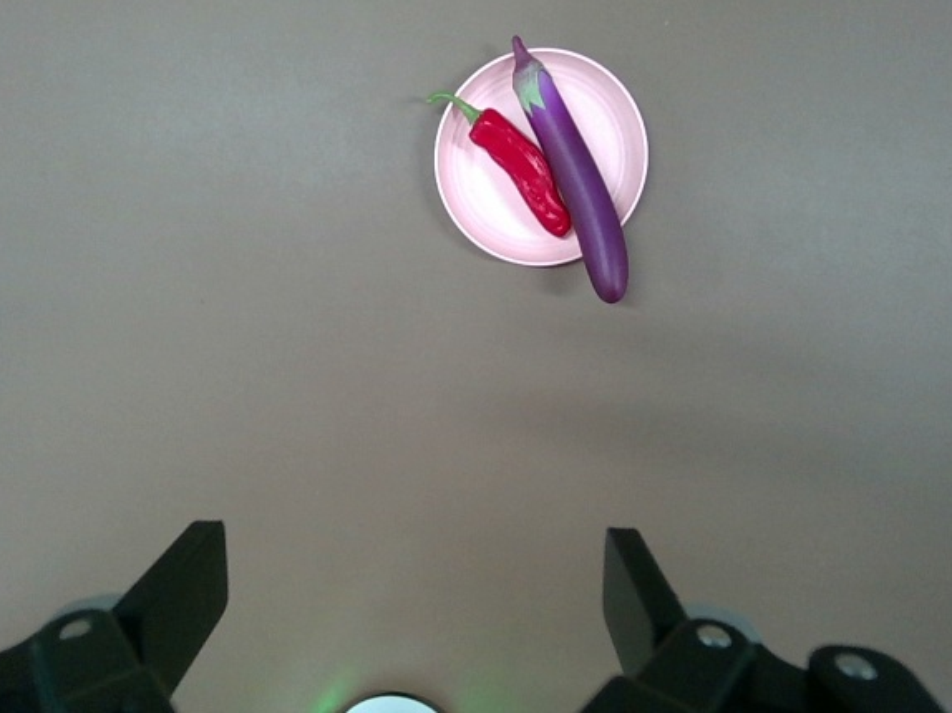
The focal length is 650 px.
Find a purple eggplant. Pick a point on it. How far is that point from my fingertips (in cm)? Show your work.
Where the fingertips would meet: at (415, 565), depth ≈ 16.4 cm
Purple eggplant: at (578, 178), depth ≈ 56.3 cm
Ahead = object depth − fingertip depth = 56.3 − 16.4 = 39.9 cm
Right of the fingertips ≈ 11.7 cm
Down from the fingertips ≈ -18.8 cm
Distance = √(ahead² + right² + down²) = √(39.9² + 11.7² + (-18.8)²) = 45.6 cm
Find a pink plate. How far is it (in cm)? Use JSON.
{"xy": [481, 199], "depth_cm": 62.5}
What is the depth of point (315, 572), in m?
0.700
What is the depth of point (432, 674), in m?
0.713
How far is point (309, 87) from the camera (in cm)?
62.1
